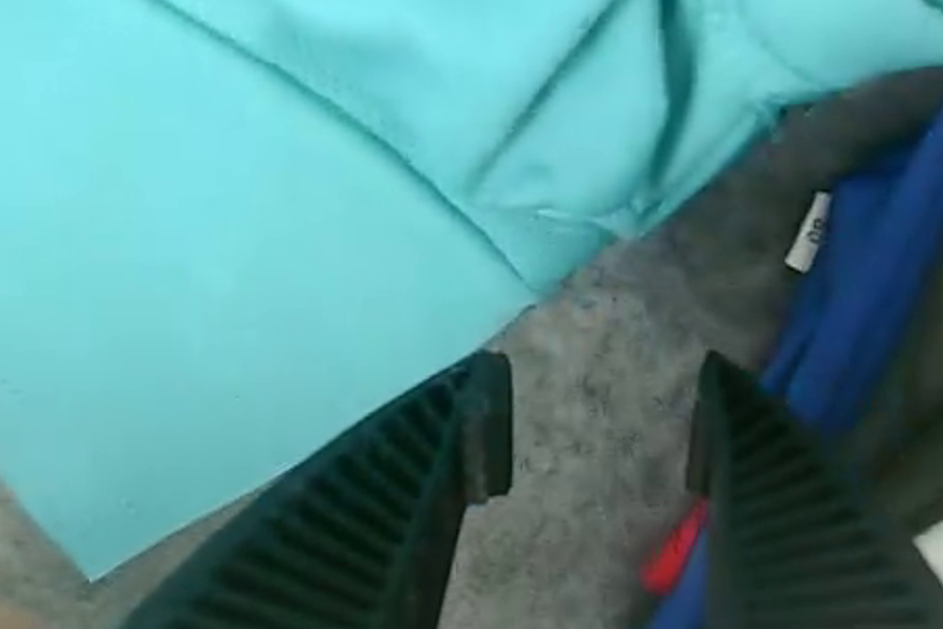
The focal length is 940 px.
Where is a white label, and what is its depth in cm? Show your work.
Position in the image: (808, 240)
Endpoints: (795, 270), (829, 194)
Span in pixels = sqrt((829 - 795)^2 + (270 - 194)^2) = 83 px
Real span ≈ 1.5 cm
Distance = focal length * real span / span in pixels = 940 * 1.5 / 83 = 17.0 cm
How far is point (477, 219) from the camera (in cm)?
16.0
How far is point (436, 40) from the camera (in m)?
0.145
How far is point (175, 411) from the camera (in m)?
0.171
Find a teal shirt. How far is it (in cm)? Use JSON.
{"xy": [302, 40], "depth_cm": 14.7}
